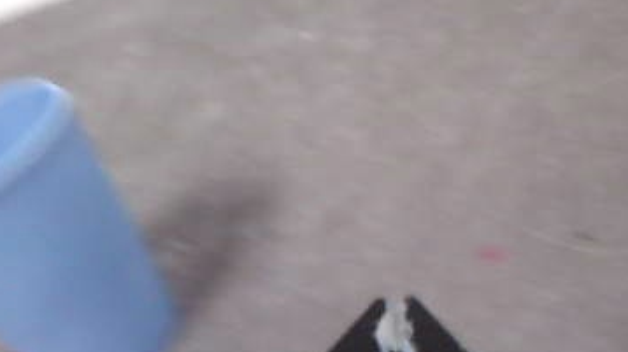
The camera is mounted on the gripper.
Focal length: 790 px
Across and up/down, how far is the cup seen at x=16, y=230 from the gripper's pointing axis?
Go 12.6 cm to the left and 4.3 cm down.
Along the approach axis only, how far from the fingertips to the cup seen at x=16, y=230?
About 12.4 cm along the axis.
